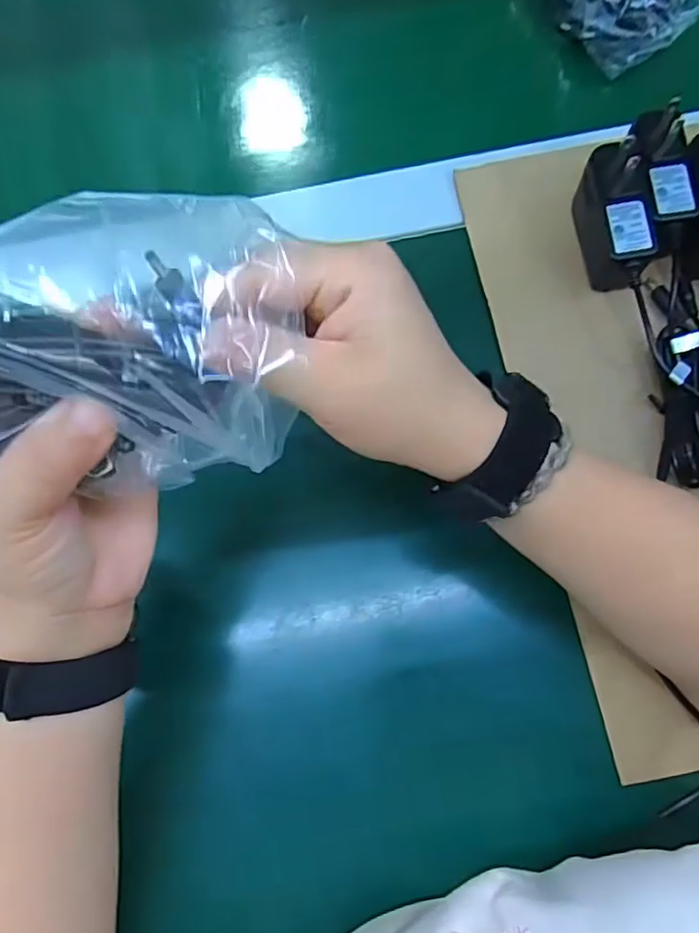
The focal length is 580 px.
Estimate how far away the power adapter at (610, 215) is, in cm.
34.1
